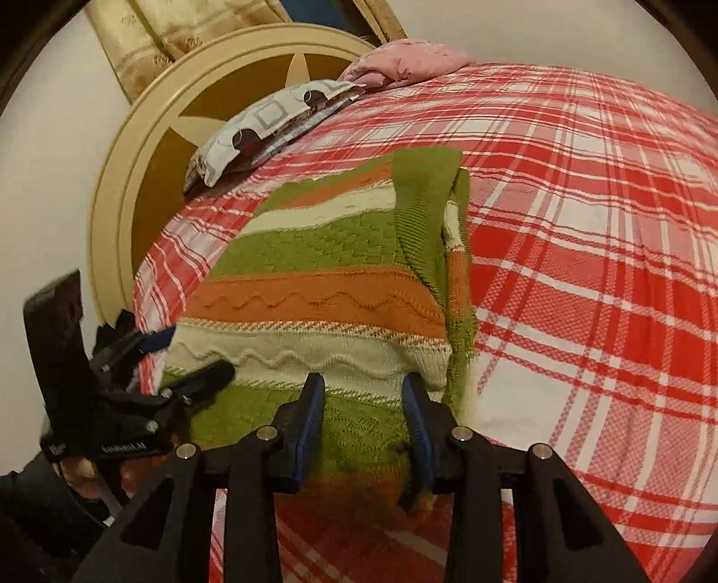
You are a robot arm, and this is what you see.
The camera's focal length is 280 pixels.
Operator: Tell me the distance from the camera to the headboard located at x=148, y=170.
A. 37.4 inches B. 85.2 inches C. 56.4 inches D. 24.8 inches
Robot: D
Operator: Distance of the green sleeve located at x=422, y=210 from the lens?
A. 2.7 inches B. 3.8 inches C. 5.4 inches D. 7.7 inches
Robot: C
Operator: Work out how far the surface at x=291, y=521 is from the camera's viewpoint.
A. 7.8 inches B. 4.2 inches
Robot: B
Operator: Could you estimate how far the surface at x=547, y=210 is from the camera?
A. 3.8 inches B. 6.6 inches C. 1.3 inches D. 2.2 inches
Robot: B
